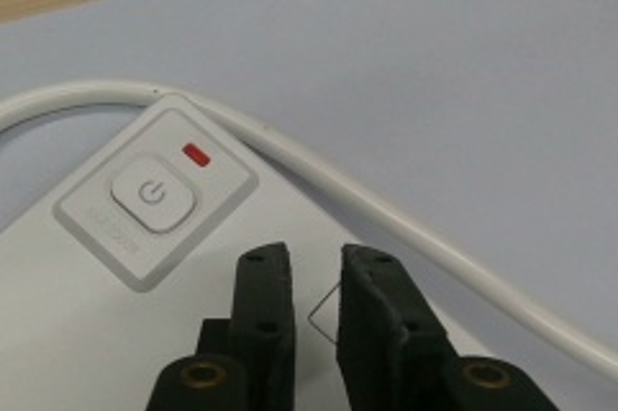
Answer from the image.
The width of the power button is 1.8 cm.
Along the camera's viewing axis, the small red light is 12.7 cm out.
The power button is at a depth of 12.2 cm.
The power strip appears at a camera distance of 11.2 cm.
